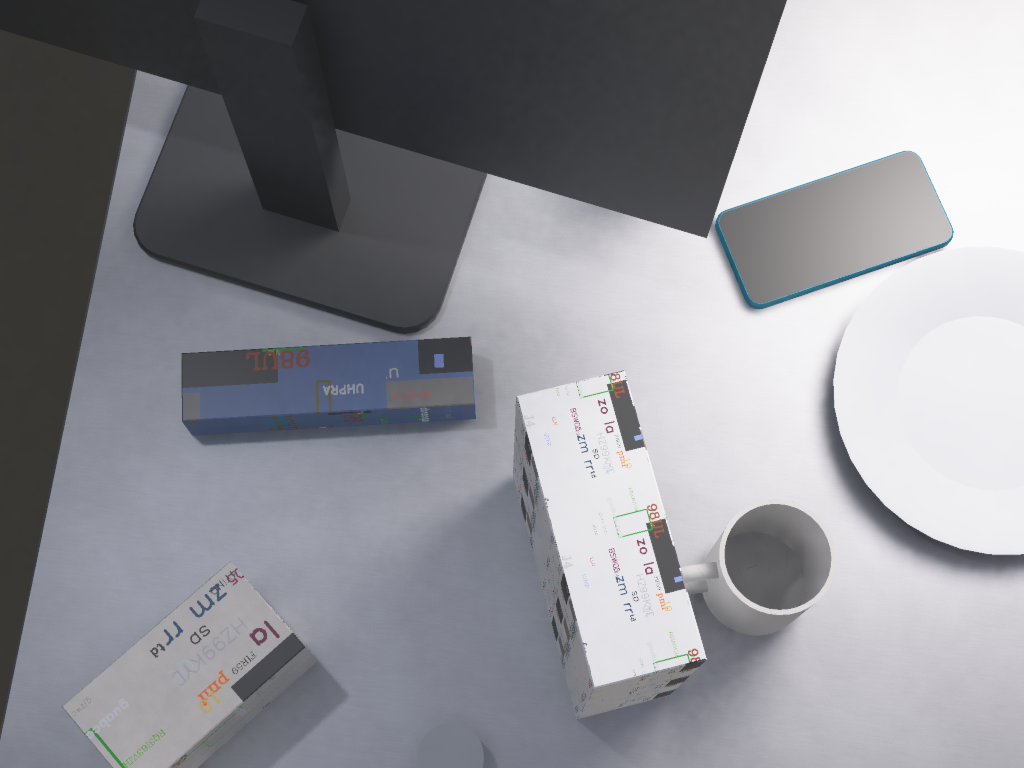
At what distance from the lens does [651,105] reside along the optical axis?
34.33 inches

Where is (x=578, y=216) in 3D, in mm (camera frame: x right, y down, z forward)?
(46, -116, 1150)

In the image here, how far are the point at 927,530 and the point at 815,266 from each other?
0.637 ft

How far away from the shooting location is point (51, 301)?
5.879 feet

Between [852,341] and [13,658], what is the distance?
109.1cm

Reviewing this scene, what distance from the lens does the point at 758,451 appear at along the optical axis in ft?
3.63

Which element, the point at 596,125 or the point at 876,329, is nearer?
the point at 596,125

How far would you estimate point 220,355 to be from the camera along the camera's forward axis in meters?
1.08

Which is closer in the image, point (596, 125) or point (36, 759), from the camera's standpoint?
point (596, 125)

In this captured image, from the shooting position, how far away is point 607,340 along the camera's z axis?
1.13m

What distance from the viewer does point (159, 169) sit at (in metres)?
1.15

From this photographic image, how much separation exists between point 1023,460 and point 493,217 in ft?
1.28

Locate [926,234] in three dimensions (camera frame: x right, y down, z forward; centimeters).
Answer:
(28.4, -10.2, 114.0)

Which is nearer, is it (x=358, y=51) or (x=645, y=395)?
(x=358, y=51)

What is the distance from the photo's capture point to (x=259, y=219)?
1137 millimetres

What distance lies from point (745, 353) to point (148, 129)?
443mm

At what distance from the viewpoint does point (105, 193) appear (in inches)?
76.64
